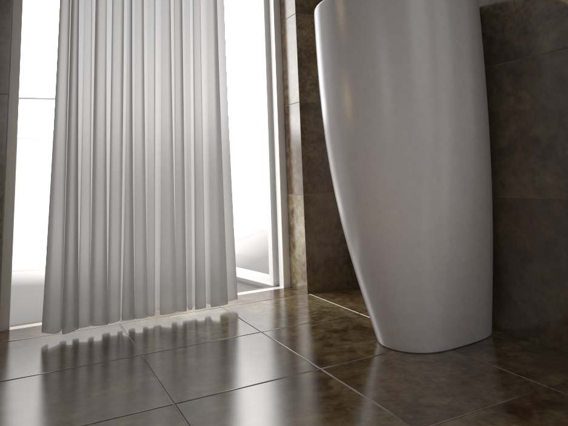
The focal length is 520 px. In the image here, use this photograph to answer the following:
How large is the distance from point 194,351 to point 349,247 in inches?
18.9

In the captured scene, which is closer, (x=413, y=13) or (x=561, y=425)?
(x=561, y=425)

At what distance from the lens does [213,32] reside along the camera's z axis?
1769 mm

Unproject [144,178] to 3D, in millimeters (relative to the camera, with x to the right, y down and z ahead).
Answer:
(-447, -111, 1708)

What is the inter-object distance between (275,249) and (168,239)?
572 millimetres

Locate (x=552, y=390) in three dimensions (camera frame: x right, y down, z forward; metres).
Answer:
(0.53, 0.34, 1.13)

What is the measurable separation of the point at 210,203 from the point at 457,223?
0.85m

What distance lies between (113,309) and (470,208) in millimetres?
1084

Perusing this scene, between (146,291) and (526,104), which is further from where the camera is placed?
(146,291)

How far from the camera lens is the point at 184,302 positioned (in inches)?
70.4

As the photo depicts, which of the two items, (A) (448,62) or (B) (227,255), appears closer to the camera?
(A) (448,62)

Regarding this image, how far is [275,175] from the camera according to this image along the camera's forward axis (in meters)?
2.19

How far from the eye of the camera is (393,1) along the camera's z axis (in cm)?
119

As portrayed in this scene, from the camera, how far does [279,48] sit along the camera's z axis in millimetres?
2098

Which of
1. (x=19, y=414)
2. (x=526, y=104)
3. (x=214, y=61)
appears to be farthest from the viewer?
(x=214, y=61)

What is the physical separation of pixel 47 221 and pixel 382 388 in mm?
3342

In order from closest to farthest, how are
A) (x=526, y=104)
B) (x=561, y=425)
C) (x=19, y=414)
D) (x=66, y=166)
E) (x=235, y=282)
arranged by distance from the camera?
(x=561, y=425), (x=19, y=414), (x=526, y=104), (x=66, y=166), (x=235, y=282)

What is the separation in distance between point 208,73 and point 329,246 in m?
0.81

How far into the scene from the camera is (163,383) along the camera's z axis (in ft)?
4.17

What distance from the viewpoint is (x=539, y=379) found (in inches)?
46.9

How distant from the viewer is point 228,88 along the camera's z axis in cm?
243

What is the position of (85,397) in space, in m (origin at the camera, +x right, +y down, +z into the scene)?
(-0.41, 0.37, 1.21)

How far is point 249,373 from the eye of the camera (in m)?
1.30
